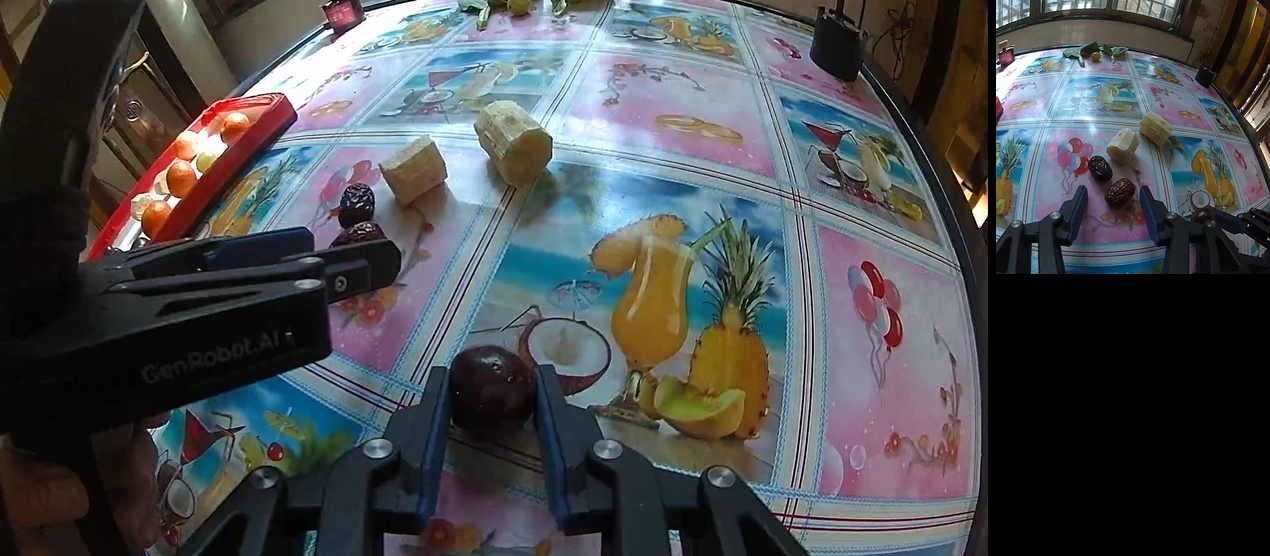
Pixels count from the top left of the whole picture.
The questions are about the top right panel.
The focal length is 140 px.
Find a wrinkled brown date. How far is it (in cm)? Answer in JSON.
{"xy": [1120, 196], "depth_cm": 11.7}
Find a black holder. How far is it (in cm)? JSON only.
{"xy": [1205, 75], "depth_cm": 31.4}
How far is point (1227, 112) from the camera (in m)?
0.28
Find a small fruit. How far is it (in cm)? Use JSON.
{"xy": [1095, 55], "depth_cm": 29.2}
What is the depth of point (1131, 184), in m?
0.12
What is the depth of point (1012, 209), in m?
0.10
